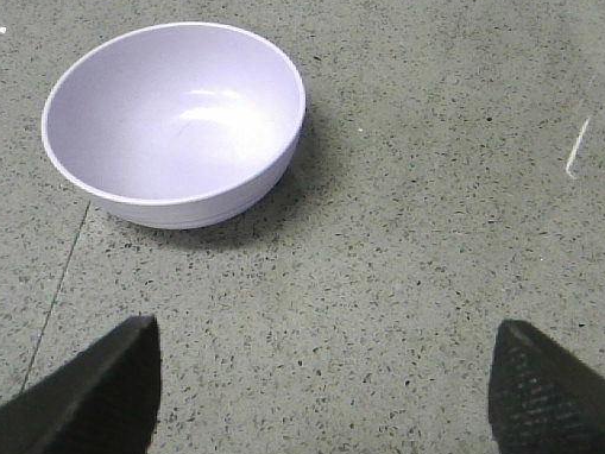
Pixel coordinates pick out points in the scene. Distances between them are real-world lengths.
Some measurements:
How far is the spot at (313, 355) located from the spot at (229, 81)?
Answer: Approximately 17.4 centimeters.
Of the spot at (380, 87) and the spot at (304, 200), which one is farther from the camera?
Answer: The spot at (380, 87).
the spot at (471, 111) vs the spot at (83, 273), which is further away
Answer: The spot at (471, 111).
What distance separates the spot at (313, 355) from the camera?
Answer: Approximately 28.8 centimeters.
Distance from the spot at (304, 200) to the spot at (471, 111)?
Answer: Approximately 13.0 centimeters.
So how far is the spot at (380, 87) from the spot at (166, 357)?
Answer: Approximately 22.4 centimeters.
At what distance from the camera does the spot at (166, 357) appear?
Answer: Approximately 29.2 centimeters.
